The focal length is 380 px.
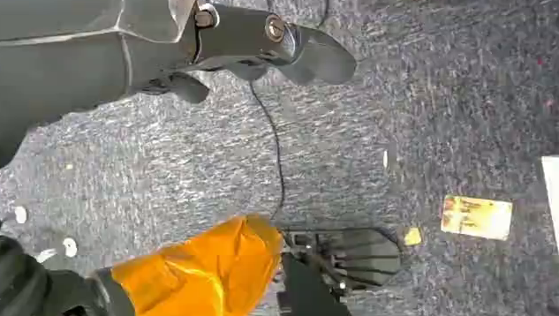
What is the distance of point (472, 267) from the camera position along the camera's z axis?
47.5 centimetres

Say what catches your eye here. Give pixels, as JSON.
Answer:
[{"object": "yellow card", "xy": [476, 217]}]

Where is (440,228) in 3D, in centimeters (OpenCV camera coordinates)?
(20.4, 9.0, 49.3)

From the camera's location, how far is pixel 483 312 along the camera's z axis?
0.470 metres

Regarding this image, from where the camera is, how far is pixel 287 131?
592mm

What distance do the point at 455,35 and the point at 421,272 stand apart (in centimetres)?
29.9

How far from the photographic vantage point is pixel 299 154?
1.914 feet

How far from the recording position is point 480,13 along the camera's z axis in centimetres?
46.5

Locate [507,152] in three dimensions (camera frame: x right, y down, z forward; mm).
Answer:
(265, -6, 459)

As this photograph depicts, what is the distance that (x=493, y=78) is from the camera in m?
0.463

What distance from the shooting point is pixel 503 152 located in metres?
0.460

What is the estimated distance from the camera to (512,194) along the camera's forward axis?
45.6 cm
